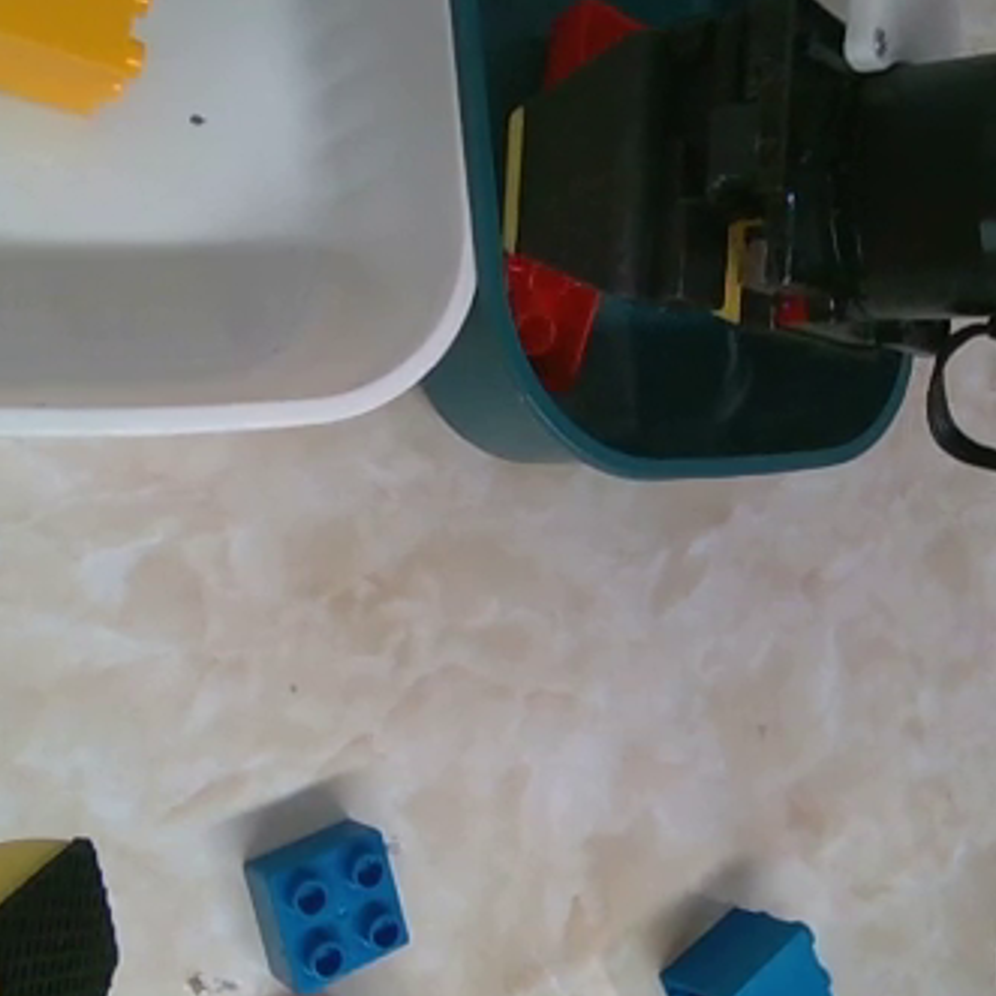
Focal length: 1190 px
**Question:** Suppose the blue lego @ (744,988) gets towed away from the blue brick @ (323,886). Which side of the blue lego @ (744,988) is at the back, left or right?
**Answer:** Left.

**Question:** Asked which side of the blue lego @ (744,988) the blue brick @ (323,886) is on, which answer would be a lie, right or left?
**Answer:** Right.

